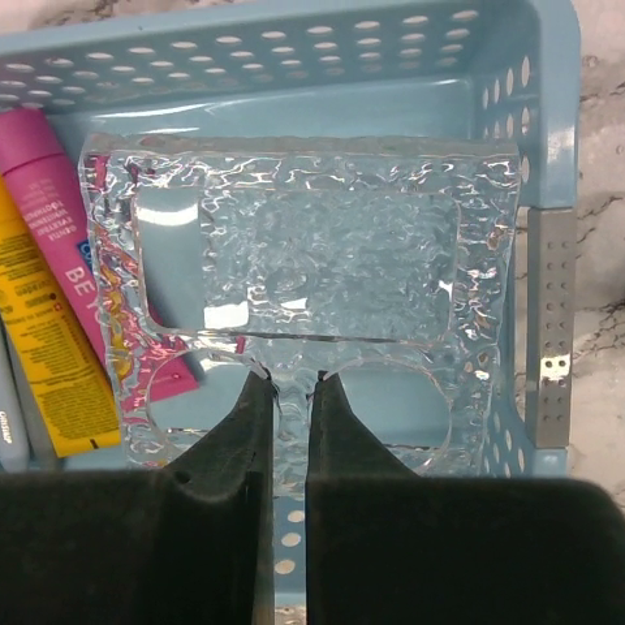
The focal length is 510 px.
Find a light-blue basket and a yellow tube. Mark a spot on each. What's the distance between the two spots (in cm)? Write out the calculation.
Light-blue basket: pixel (302, 68), depth ≈ 20.1 cm
Yellow tube: pixel (68, 383), depth ≈ 26.0 cm
Offset in the image plane ≈ 18.0 cm
Depth offset = 26.0 - 20.1 = 5.9 cm
Total distance = √(offset in the image plane² + depth offset²) = √(18.0² + 5.9²) = 18.9 cm
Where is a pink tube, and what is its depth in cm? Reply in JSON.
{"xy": [25, 150], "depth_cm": 21.8}
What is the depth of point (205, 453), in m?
0.087
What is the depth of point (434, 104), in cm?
22.3
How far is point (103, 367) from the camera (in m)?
0.267
